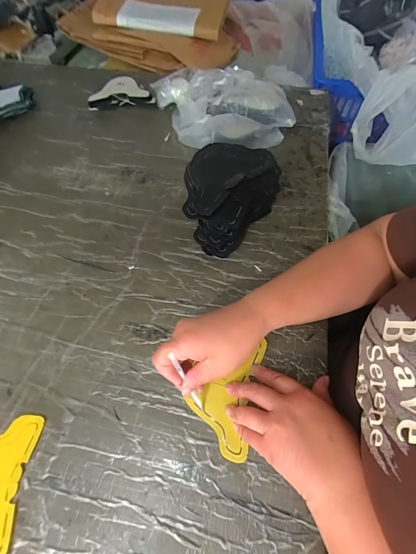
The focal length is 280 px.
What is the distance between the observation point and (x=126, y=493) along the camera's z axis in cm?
31.9

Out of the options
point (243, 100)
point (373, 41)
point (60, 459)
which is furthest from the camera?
point (373, 41)

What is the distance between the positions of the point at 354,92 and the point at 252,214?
46.6cm

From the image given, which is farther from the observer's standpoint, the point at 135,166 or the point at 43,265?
the point at 135,166

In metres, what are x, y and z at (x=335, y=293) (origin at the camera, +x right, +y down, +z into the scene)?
(0.145, 0.017, 0.319)

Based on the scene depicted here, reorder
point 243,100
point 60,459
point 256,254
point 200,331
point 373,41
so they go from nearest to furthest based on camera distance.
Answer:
point 200,331
point 60,459
point 256,254
point 243,100
point 373,41

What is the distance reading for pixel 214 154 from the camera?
0.421 m

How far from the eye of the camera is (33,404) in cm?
36.4

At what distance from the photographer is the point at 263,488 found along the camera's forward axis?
0.313 metres

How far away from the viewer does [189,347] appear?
28.4 cm

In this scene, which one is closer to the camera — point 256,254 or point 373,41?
point 256,254

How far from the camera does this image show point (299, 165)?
0.531m

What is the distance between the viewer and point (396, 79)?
552 millimetres

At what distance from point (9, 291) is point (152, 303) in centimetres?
22.3

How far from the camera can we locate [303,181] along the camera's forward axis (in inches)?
20.13

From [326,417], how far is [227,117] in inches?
20.01

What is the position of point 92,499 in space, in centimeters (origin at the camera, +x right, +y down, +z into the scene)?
(-12.5, 23.8, 31.8)

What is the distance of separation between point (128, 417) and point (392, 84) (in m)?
0.764

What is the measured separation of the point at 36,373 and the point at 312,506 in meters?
0.350

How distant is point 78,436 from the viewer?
0.346m

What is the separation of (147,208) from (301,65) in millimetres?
689

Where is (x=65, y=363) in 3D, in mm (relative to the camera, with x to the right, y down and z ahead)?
(-191, 114, 385)

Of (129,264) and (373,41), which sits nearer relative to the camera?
(129,264)
